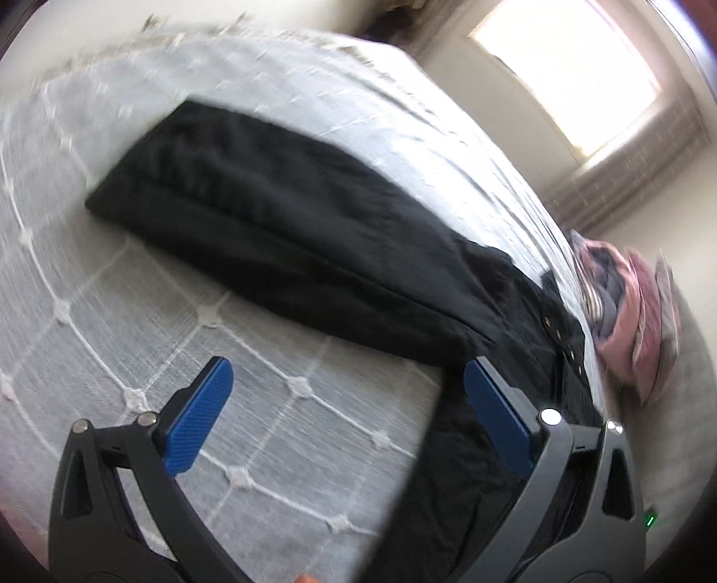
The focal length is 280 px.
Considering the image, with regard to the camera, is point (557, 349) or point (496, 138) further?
point (496, 138)

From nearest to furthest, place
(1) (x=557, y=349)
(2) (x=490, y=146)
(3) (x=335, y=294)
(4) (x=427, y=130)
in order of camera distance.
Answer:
(3) (x=335, y=294) < (1) (x=557, y=349) < (4) (x=427, y=130) < (2) (x=490, y=146)

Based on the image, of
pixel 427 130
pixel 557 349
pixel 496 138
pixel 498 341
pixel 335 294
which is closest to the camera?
pixel 335 294

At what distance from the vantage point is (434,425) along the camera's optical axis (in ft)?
0.615

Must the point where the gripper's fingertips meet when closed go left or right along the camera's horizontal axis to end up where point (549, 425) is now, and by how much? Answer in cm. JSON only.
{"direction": "right", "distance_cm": 6.2}

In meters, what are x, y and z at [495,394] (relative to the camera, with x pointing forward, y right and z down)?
(0.082, 0.052, 0.038)

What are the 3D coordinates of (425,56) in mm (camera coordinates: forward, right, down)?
(1510, 605, -1776)

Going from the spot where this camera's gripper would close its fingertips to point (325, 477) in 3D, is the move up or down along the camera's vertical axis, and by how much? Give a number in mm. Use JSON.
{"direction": "down", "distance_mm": 83}

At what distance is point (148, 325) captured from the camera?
0.127m

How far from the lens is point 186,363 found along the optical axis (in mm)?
132

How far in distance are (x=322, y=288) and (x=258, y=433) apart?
98 mm

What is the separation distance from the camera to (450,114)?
0.822m

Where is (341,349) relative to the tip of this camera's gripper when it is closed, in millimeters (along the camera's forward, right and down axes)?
(57, -3, 8)

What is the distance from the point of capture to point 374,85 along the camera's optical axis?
0.523 m

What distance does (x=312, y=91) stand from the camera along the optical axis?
0.358 m

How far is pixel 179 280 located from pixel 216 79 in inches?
11.71

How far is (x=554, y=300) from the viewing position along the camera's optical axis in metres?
0.395

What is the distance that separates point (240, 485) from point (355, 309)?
0.134m

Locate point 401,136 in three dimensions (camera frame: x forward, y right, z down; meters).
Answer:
(0.444, 0.099, -0.275)

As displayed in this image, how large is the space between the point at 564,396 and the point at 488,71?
7.396 ft

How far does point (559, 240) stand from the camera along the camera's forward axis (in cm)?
100.2

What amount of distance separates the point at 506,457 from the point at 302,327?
0.467 feet

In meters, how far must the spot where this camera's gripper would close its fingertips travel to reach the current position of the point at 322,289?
0.058

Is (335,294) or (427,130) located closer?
(335,294)

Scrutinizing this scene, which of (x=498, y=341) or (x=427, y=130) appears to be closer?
(x=498, y=341)

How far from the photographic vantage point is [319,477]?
0.139m

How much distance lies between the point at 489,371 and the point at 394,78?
2.829 ft
